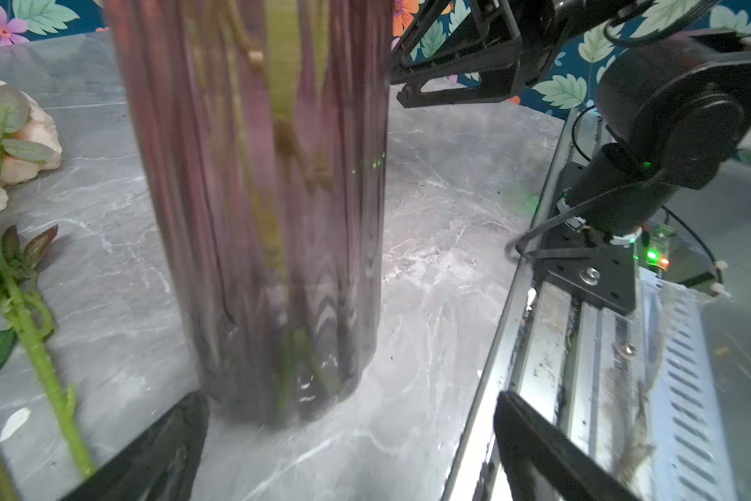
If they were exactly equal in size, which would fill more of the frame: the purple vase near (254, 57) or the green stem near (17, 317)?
The purple vase
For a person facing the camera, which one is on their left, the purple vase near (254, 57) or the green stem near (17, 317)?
The purple vase
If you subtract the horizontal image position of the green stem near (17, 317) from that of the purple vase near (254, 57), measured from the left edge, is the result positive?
Yes
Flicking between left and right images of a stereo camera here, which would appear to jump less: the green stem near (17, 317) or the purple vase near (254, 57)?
The green stem
